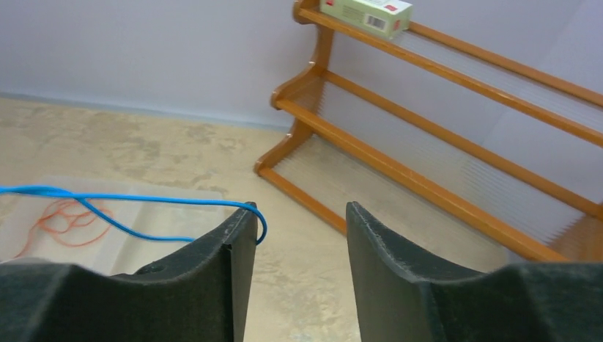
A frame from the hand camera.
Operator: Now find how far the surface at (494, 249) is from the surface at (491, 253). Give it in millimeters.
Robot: 11 millimeters
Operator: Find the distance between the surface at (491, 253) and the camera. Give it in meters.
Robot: 0.546 meters
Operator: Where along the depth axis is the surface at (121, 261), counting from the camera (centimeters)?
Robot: 47.8 centimeters
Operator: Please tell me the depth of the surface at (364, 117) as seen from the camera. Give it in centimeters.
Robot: 58.4 centimeters
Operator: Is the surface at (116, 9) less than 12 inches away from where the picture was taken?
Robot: nope
